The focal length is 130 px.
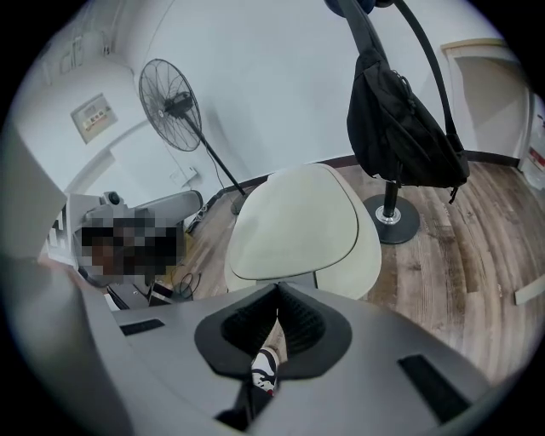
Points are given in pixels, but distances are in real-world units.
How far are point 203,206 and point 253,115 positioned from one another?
1441 mm

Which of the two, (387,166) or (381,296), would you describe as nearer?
(387,166)

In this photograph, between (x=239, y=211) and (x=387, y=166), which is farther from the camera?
(x=239, y=211)

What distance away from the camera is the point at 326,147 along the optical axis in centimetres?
92.2

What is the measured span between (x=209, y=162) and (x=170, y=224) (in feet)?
6.166

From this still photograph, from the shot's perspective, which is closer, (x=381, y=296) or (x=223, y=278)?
(x=381, y=296)

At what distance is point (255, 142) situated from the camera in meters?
1.125

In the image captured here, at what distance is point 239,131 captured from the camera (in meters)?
1.082

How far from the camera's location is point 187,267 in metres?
1.091

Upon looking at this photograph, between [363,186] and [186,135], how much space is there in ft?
4.753

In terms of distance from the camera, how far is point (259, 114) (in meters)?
0.897

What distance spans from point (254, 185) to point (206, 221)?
2.590 ft

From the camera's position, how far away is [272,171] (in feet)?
4.342

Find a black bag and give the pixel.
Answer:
(400, 118)

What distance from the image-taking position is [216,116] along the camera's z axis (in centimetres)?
100.7

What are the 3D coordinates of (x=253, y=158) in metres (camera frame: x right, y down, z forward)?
(-0.218, -0.639, 1.285)

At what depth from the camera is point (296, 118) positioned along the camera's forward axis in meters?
0.832

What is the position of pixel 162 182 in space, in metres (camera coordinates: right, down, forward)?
(-1.457, -0.478, 1.345)
